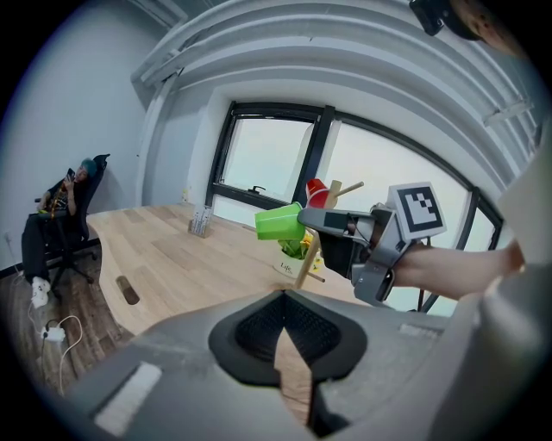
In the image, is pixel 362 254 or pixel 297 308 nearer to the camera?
pixel 297 308

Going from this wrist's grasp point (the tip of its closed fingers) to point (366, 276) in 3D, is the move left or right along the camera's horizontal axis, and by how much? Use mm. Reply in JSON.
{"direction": "right", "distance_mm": 97}

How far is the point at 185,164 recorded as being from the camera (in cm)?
91.7

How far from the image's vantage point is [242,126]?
1.07 metres

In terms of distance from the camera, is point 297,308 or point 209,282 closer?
point 297,308

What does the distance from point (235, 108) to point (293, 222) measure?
1452 millimetres

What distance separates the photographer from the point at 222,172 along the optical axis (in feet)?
3.99

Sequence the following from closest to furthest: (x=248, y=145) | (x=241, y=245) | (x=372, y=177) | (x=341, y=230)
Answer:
(x=341, y=230) < (x=241, y=245) < (x=372, y=177) < (x=248, y=145)

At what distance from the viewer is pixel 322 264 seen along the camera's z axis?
61.2 cm

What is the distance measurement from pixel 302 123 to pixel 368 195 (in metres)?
0.80

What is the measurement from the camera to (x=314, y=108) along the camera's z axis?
2.736ft

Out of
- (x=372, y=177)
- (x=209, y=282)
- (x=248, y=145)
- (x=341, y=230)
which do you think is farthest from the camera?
(x=248, y=145)

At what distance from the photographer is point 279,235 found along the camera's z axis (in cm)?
21.2

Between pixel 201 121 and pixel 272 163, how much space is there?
71.6cm

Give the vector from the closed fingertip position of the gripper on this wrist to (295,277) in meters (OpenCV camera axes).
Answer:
(0.052, 0.142, 0.336)

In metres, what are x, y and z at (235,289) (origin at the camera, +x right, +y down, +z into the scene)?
(-0.119, 0.185, 0.330)

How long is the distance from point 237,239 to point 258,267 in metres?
0.24

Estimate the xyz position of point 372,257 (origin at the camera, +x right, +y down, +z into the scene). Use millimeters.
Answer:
(102, 38, 122)

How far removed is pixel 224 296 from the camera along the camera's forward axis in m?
0.30

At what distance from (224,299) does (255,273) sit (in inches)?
5.91

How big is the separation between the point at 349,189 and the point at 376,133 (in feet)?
3.58

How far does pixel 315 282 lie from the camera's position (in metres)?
0.46

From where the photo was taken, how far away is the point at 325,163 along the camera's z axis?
95.5 cm

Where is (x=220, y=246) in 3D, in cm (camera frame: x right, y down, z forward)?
(-24.6, 9.8, 52.0)

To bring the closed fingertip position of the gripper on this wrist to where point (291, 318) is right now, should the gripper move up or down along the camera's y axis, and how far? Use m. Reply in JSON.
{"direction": "down", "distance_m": 0.019}

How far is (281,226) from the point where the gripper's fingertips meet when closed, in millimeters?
109

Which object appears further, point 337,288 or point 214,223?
point 214,223
